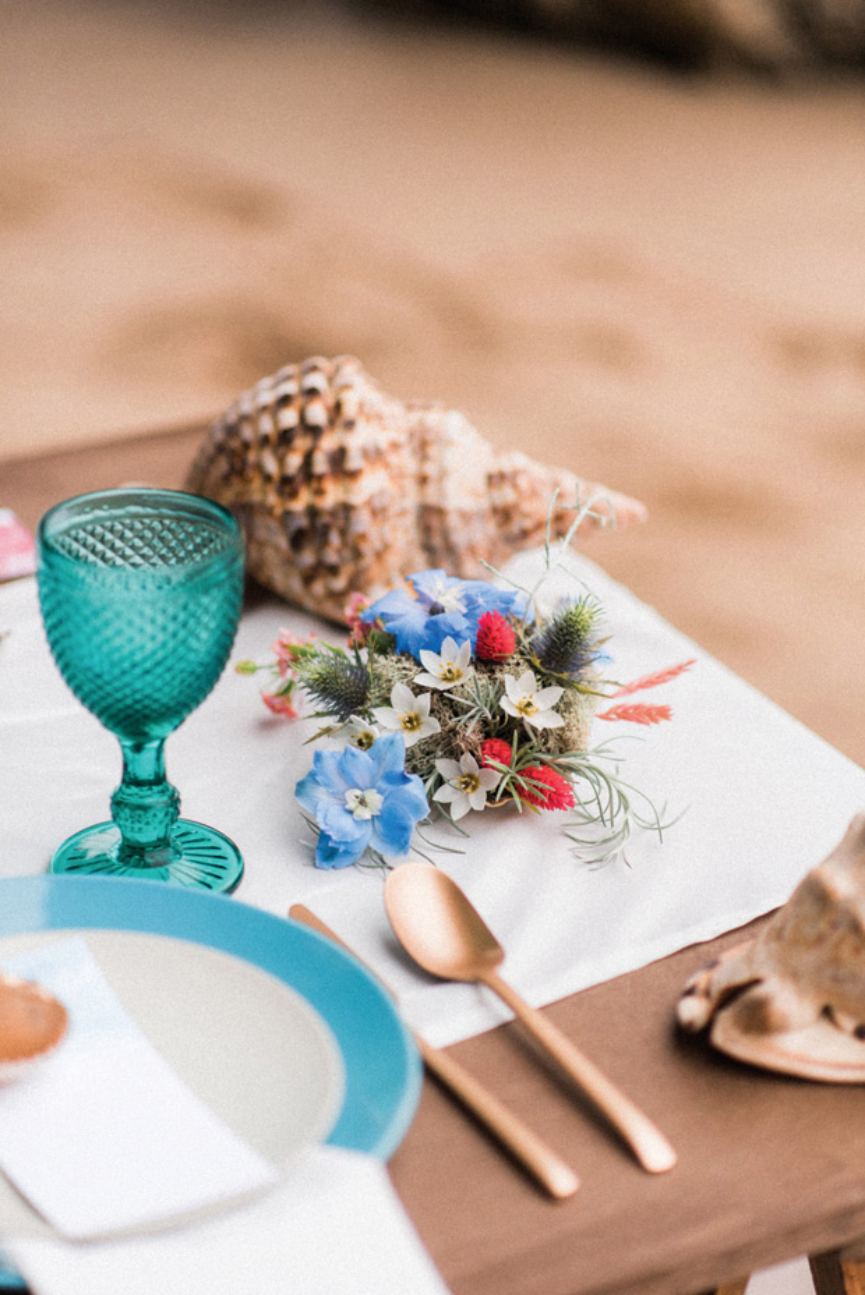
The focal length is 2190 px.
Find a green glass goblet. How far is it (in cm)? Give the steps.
Pixel: (144, 661)
Edges: (133, 488), (155, 878)
Size in the image = sqrt((155 - 133)^2 + (878 - 488)^2) = 391 px
Physical size: about 15.5 cm
Distance from the camera = focal length * physical size / size in the image = 2190 * 15.5 / 391 = 86.8 cm
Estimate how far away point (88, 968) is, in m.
0.803
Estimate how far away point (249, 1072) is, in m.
0.762
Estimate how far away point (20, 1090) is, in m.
0.753
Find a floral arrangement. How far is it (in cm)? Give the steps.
Pixel: (459, 717)
Edges: (267, 704), (668, 717)
Size in the image = sqrt((668 - 267)^2 + (717 - 704)^2) = 401 px
Physical size: about 17.5 cm
Distance from the camera = focal length * physical size / size in the image = 2190 * 17.5 / 401 = 95.6 cm
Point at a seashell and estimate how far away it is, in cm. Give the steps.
Pixel: (375, 485)
Edges: (196, 464), (639, 519)
Size in the image = sqrt((639 - 196)^2 + (519 - 464)^2) = 446 px
Physical size: about 23.0 cm
Distance from the camera = focal length * physical size / size in the image = 2190 * 23.0 / 446 = 112.9 cm
